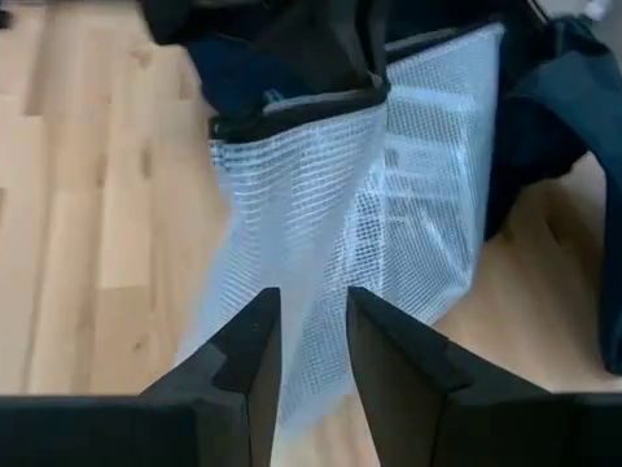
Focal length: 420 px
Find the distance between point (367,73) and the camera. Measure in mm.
224 mm.
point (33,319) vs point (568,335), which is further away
Point (568,335).
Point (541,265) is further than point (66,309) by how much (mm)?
103 mm.
